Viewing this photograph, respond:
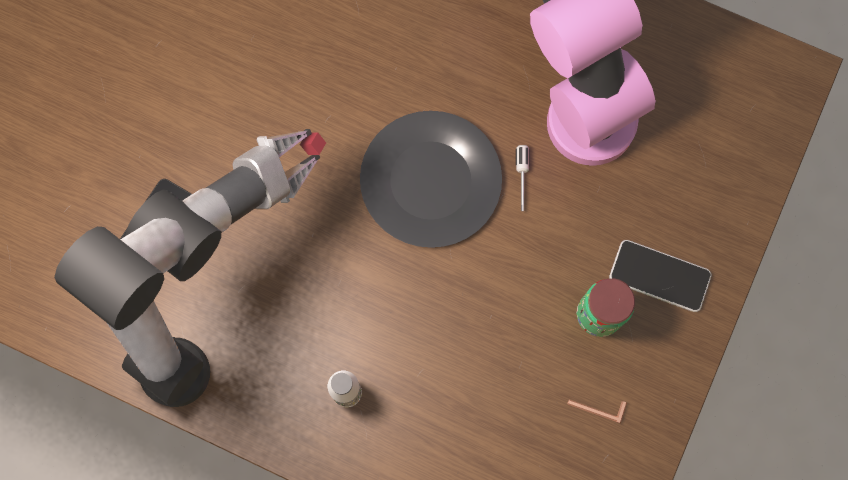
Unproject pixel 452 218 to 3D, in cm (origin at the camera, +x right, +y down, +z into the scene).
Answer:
(4.5, -3.4, 178.2)

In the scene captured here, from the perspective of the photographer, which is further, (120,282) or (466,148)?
(466,148)

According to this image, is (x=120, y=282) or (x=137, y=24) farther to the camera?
(x=137, y=24)

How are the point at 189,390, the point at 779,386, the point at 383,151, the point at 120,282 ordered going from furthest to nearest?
the point at 779,386
the point at 383,151
the point at 189,390
the point at 120,282

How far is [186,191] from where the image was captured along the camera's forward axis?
178.8 centimetres

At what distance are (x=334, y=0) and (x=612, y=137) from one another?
1.664 ft

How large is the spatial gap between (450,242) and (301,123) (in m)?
0.310

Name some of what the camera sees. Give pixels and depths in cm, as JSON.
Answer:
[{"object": "jar", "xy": [606, 307], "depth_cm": 163.8}, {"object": "bottle", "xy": [344, 388], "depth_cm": 159.7}]

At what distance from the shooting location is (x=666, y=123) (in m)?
1.827

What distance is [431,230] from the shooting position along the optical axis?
1774mm

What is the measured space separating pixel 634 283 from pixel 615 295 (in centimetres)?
12.8

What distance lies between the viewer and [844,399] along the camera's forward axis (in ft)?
8.476

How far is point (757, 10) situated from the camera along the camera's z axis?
2.798 m

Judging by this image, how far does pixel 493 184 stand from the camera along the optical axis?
1.788 meters

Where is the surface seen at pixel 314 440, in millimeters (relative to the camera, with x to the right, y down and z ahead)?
(-164, 301, 1710)

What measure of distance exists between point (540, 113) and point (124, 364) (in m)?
0.751

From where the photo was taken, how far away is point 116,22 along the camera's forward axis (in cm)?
186.1

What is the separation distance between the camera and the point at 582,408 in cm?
171.7
